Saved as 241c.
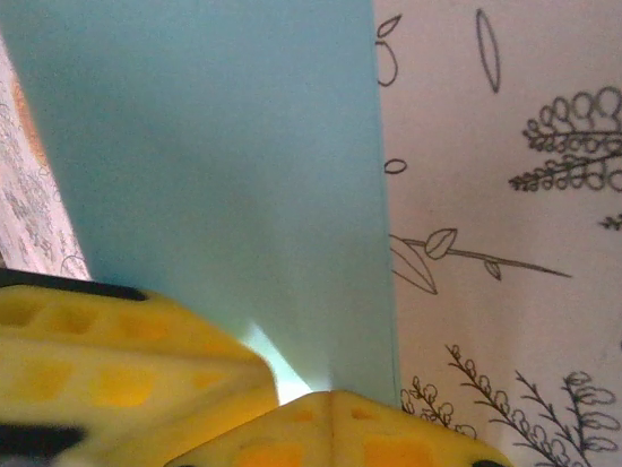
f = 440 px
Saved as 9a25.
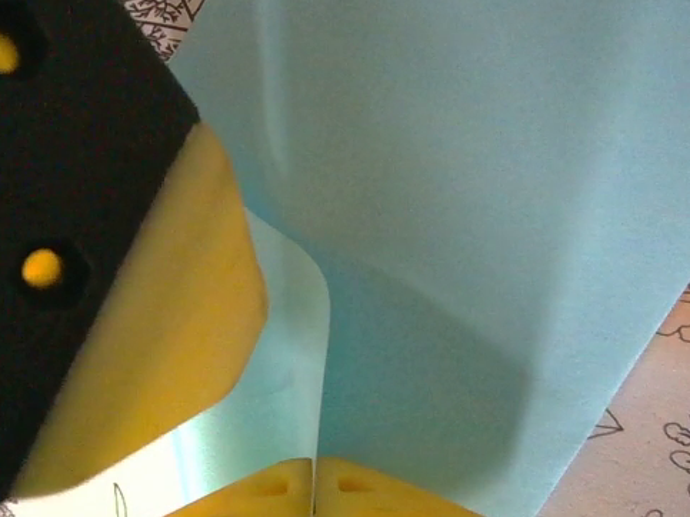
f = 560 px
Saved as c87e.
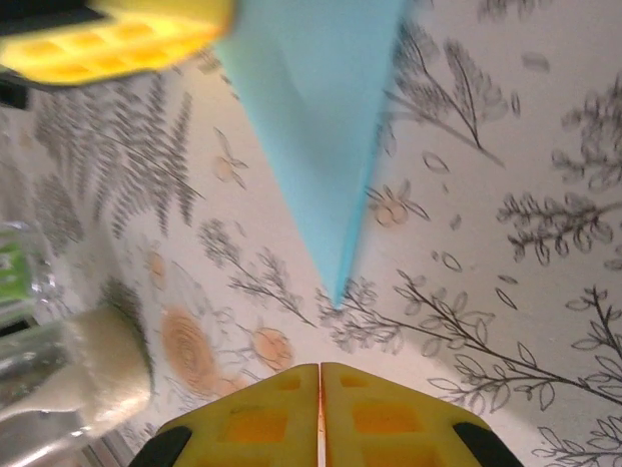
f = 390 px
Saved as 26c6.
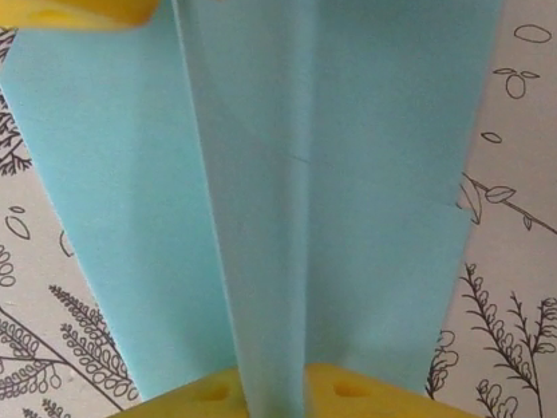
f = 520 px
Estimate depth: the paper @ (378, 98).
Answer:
around 0.11 meters
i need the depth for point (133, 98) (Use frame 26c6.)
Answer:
around 0.11 meters
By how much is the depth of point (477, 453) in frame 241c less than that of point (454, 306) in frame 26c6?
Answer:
0.04 meters
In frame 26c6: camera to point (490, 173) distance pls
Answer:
around 0.11 meters
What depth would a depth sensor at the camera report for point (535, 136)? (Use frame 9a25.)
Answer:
around 0.09 meters
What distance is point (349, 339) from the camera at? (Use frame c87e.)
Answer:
around 0.12 meters
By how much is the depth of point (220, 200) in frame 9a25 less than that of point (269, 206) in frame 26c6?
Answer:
0.05 meters
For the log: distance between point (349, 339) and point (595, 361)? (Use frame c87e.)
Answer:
around 0.06 meters
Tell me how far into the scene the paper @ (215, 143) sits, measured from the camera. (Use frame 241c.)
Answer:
around 0.09 meters
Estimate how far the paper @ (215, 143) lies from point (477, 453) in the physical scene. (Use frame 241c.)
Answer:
around 0.07 meters
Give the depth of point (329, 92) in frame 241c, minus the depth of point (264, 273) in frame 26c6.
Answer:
-0.03 meters
